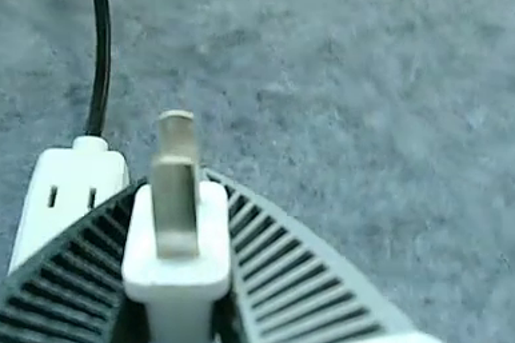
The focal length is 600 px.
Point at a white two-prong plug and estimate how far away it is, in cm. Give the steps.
Pixel: (175, 248)
Edges: (123, 259), (230, 259)
Span in the image = 230 − 123 = 107 px
True span ≈ 1.7 cm
Depth = focal length × true span / span in the image = 600 × 1.7 / 107 = 9.5 cm
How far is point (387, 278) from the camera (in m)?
0.188
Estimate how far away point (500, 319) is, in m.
0.183
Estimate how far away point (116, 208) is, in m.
0.114
